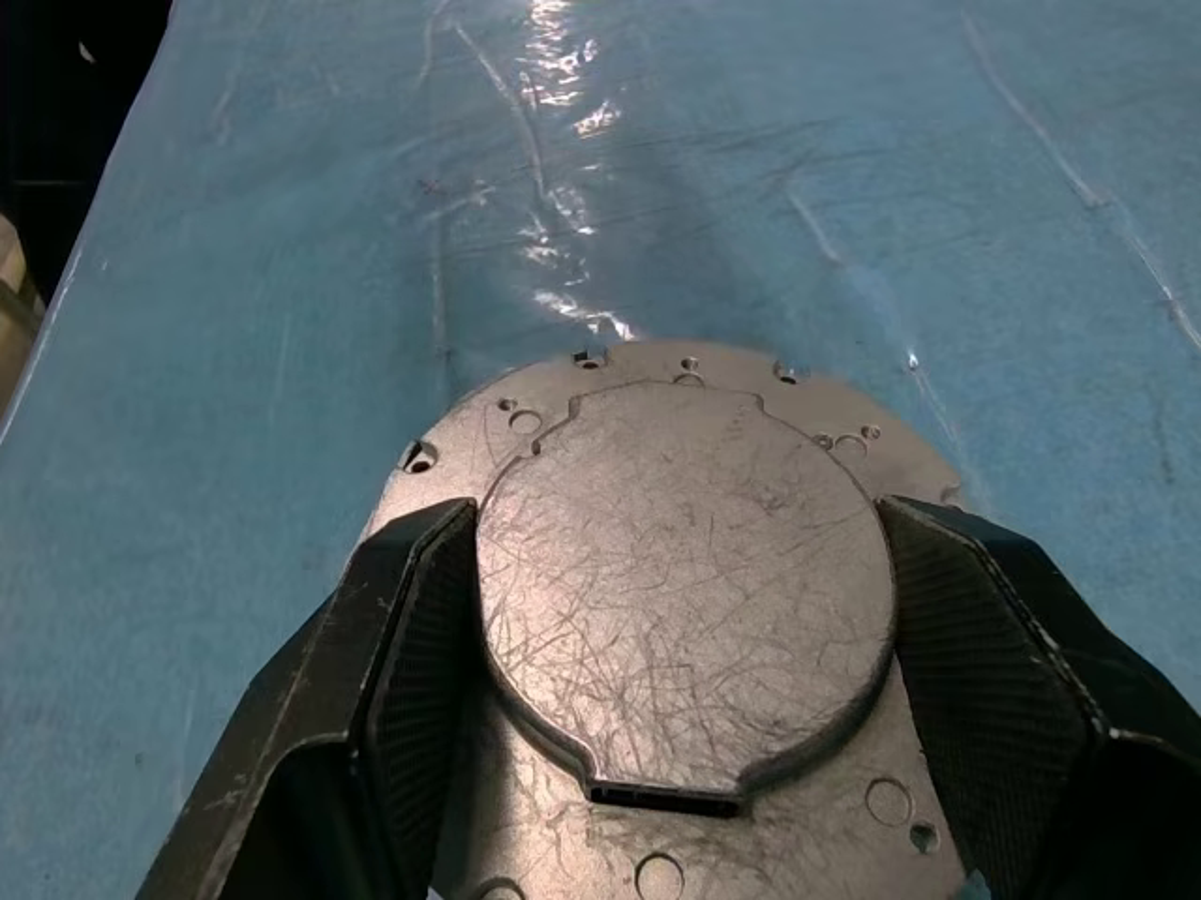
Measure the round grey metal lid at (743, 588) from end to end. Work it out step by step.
Actual span: about 5.0 cm
Opposite edges: (483, 588), (892, 588)
Span in pixels = 892 - 483 = 409 px
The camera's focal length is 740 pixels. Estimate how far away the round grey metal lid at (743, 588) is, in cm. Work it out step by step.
Depth = focal length * actual span / span in pixels = 740 * 5.0 / 409 = 9.0 cm
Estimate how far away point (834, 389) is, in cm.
11.9
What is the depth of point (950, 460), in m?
0.152
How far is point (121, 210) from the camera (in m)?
0.252
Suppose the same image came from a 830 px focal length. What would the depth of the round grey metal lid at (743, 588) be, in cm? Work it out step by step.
Depth = focal length * actual span / span in pixels = 830 * 5.0 / 409 = 10.1 cm
